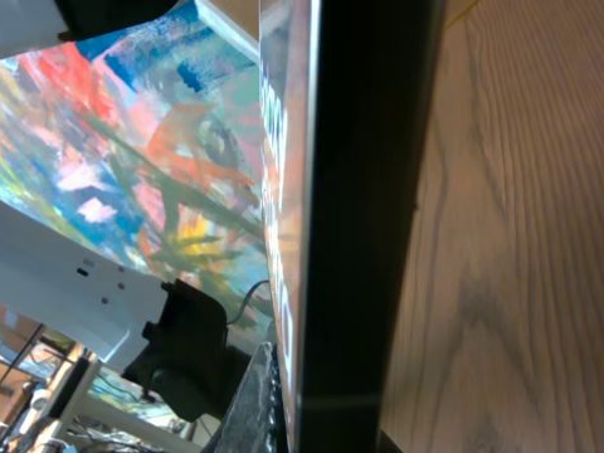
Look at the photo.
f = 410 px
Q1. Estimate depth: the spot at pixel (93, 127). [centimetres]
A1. ~98.0 cm

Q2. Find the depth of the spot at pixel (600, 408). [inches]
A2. ~8.3 in

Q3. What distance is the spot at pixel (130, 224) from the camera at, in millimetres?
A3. ~1258 mm

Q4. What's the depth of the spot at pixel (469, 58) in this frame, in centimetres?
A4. ~52.5 cm

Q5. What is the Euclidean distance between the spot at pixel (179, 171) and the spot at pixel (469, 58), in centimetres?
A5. ~73.3 cm

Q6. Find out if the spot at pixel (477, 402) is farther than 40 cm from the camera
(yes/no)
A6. no

